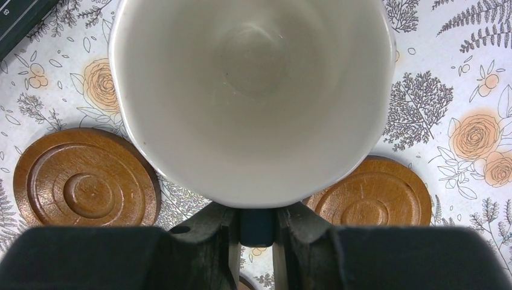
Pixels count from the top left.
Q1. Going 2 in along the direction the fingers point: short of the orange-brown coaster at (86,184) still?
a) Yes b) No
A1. b) No

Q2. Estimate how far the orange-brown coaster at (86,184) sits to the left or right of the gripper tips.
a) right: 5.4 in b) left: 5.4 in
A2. b) left: 5.4 in

